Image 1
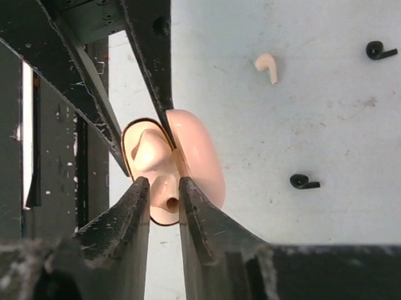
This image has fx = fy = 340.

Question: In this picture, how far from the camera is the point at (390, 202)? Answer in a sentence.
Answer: That's 362 millimetres.

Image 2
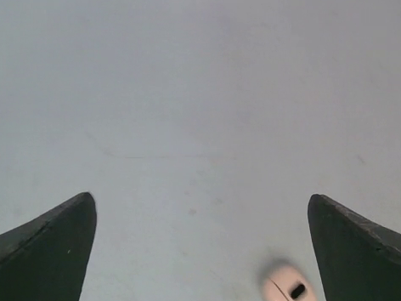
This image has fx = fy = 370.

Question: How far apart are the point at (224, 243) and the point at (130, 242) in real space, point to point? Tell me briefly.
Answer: Roughly 97 millimetres in a straight line.

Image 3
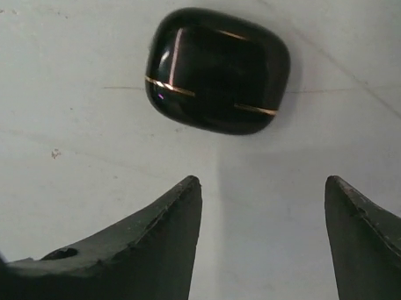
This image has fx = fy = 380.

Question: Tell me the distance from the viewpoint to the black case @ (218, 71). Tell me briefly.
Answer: 137 millimetres from the camera.

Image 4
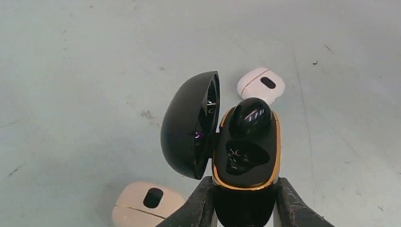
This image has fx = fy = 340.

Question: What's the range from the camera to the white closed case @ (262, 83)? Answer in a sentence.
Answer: The depth is 378 millimetres.

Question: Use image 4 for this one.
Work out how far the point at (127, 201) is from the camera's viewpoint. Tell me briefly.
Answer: Depth: 270 millimetres.

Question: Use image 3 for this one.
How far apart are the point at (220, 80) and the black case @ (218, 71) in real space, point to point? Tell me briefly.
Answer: About 3 millimetres.

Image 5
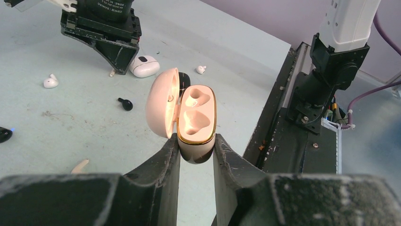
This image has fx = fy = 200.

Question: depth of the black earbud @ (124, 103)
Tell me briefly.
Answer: Looks like 312 millimetres.

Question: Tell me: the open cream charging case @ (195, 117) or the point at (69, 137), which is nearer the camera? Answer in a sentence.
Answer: The open cream charging case @ (195, 117) is nearer the lens.

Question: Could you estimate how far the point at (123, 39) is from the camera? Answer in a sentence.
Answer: It's 296 millimetres away.

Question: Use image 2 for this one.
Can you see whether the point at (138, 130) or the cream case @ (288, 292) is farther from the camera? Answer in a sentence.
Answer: I'd go with the point at (138, 130).

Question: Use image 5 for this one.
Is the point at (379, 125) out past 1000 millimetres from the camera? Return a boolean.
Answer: false

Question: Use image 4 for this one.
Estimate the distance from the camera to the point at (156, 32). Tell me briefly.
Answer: Maybe 448 millimetres.

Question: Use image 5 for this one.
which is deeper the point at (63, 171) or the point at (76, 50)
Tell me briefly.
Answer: Looks like the point at (76, 50).

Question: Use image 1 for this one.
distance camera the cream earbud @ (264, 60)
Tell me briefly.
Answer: About 346 millimetres from the camera.

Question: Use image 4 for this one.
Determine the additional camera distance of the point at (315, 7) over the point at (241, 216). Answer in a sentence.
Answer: The point at (315, 7) is 439 millimetres farther back.

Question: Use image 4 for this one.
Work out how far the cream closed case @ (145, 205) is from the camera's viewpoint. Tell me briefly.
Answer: Looks like 267 millimetres.

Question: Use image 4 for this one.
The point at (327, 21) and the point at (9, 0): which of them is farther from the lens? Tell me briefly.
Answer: The point at (327, 21), by depth.

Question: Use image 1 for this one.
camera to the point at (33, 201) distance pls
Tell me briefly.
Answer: Roughly 350 millimetres.

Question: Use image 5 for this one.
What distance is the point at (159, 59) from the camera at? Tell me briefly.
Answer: Looks like 423 millimetres.

